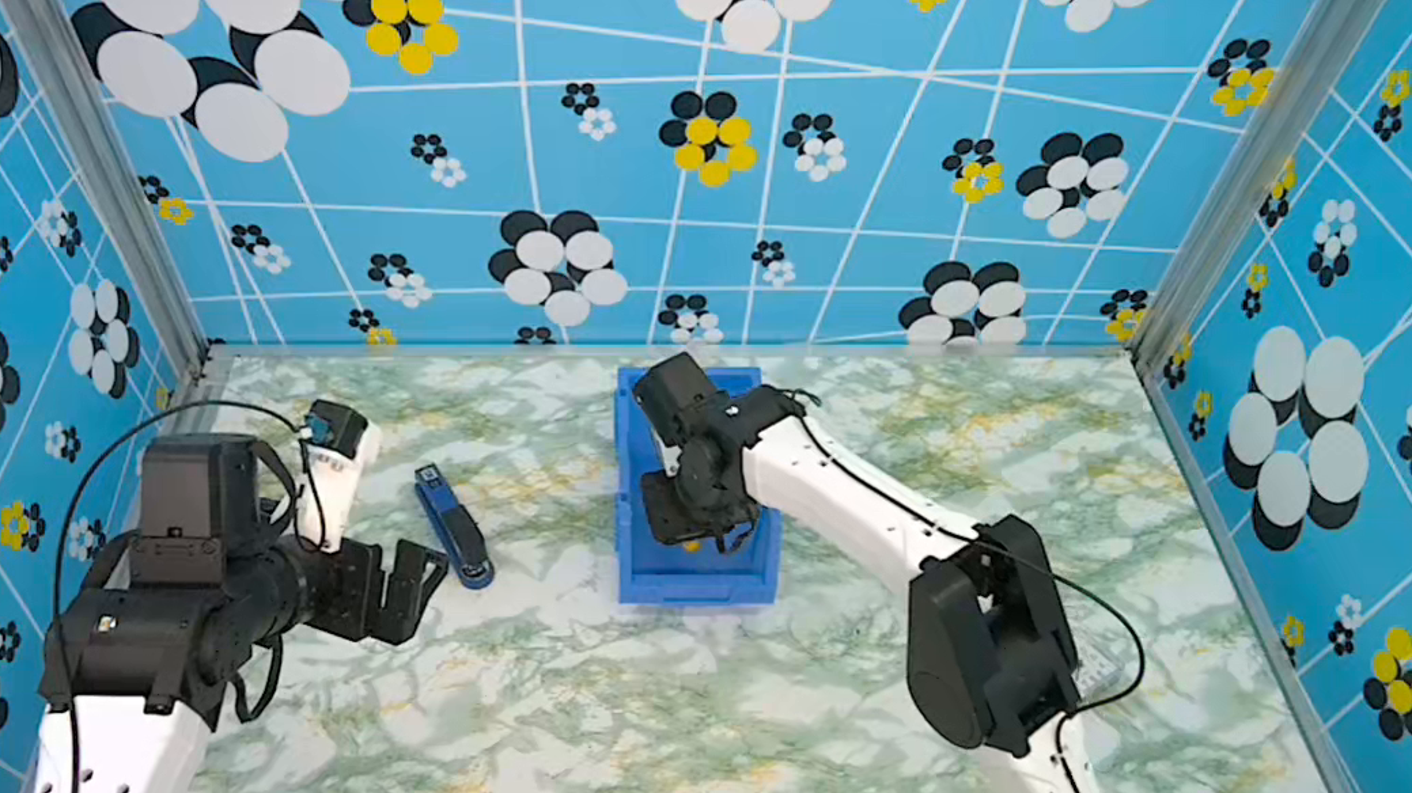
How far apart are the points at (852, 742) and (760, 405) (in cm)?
34.9
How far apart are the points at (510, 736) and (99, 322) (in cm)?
62.4
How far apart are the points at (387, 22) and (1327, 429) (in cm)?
98.6
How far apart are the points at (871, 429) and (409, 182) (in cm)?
58.7
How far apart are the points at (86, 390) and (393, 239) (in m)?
0.365
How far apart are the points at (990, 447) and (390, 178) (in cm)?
73.1
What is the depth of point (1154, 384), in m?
1.248
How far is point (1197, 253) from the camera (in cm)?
111.8
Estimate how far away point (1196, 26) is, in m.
0.950
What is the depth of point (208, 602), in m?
0.502
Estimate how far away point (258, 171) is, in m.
1.081
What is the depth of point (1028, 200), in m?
1.102
